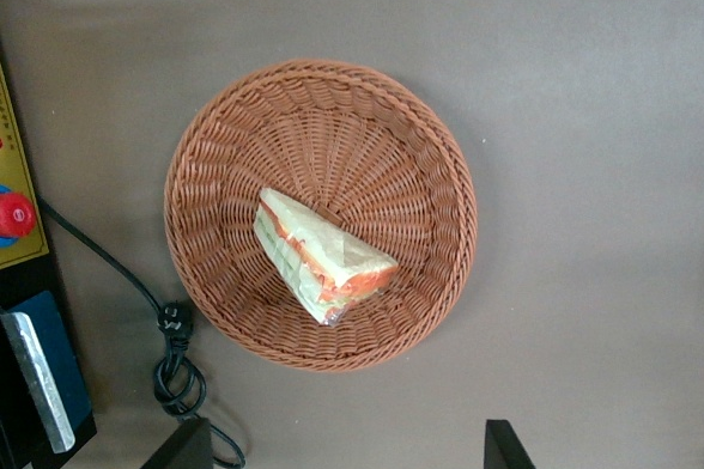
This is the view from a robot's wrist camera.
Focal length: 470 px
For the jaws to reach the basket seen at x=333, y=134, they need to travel 1.5 in left, 5.5 in up and 12.3 in forward.
